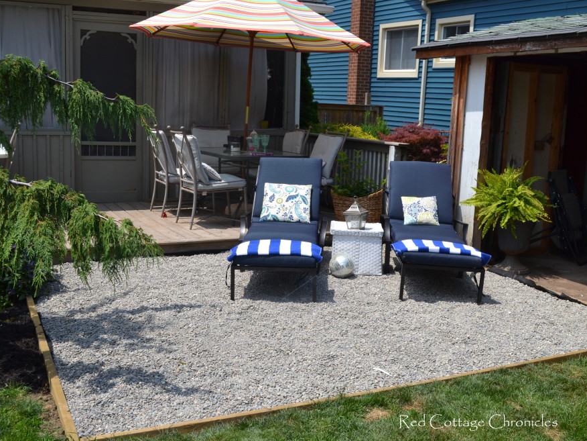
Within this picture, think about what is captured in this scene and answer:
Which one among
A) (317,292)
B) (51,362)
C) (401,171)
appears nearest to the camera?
(51,362)

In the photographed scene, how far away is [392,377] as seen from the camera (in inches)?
159

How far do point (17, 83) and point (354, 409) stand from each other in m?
2.47

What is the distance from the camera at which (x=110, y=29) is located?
27.0 feet

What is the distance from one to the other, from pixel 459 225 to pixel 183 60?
14.1ft

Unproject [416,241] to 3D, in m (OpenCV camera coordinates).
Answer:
(1.07, 0.18, 5.76)

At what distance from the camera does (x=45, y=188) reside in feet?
11.0

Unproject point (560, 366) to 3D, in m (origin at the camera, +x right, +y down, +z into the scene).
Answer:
(1.73, 0.94, 4.28)

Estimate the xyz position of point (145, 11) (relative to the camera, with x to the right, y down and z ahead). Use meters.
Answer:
(-1.87, -2.64, 8.34)

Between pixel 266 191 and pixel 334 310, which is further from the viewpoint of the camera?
pixel 266 191

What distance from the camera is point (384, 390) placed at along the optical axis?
3.77 m

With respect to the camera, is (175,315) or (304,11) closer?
(175,315)

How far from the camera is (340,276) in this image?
6.17 metres

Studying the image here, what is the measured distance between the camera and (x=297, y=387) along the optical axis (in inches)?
151

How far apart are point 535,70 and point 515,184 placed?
1.51 meters

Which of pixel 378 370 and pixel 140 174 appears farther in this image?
pixel 140 174

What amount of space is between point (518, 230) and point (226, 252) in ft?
9.71

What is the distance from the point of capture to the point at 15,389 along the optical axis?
143 inches

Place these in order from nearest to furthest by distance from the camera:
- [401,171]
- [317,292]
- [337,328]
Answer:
1. [337,328]
2. [317,292]
3. [401,171]

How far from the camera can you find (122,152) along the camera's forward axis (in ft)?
28.1

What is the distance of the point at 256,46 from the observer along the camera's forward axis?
8455 millimetres

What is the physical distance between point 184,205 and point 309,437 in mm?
5818

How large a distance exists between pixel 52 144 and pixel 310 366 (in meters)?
5.30
